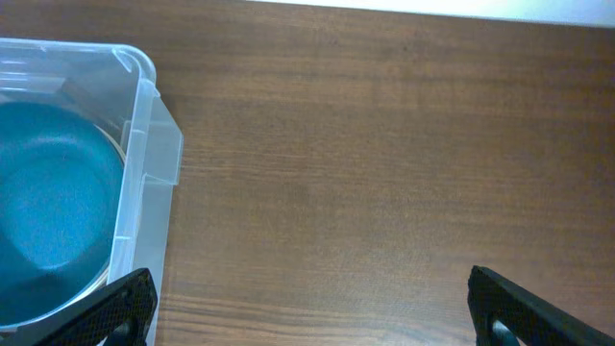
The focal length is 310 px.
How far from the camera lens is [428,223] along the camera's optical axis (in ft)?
1.213

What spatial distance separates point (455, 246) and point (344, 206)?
5.48 inches

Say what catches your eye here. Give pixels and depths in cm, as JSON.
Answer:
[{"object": "blue bowl", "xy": [48, 203], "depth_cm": 33.0}]

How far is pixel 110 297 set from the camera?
3.00 inches

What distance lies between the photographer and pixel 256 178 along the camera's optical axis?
1.224 ft

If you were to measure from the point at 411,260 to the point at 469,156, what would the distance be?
15.2 cm

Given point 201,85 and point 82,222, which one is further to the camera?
point 201,85

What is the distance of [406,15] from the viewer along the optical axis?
43.4 cm

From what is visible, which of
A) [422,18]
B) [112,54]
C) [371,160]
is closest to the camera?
[112,54]

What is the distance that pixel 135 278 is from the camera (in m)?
0.087

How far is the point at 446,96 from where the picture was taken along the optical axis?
40.9 centimetres

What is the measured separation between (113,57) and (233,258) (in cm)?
22.8

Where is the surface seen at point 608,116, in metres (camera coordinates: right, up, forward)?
(0.406, 0.074, 0.413)

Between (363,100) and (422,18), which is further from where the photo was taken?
(422,18)

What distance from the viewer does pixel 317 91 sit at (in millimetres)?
402

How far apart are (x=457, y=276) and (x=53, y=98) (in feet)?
1.543

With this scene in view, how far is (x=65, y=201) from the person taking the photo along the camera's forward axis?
1.087ft

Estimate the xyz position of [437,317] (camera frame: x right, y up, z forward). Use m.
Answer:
(0.149, -0.163, 0.347)
